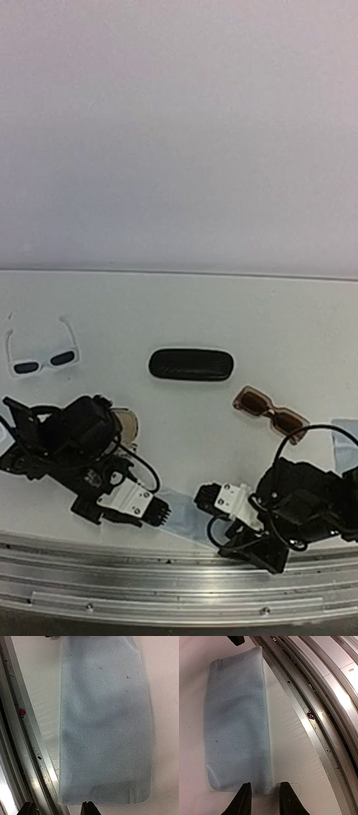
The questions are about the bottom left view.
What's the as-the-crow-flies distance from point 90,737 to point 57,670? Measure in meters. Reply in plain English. In the real scene, point 90,737 and point 57,670 are separated by 0.059 m, point to point.
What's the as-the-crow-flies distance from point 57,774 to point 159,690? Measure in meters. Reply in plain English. In the real scene, point 57,774 and point 159,690 are separated by 0.103 m, point to point.
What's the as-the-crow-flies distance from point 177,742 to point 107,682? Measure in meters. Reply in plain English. In the real scene, point 177,742 and point 107,682 are separated by 0.073 m, point to point.
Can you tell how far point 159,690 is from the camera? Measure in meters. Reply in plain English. Point 159,690 sits 0.134 m from the camera.
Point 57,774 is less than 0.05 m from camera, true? no
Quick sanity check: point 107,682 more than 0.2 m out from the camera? no
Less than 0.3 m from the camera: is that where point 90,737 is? yes
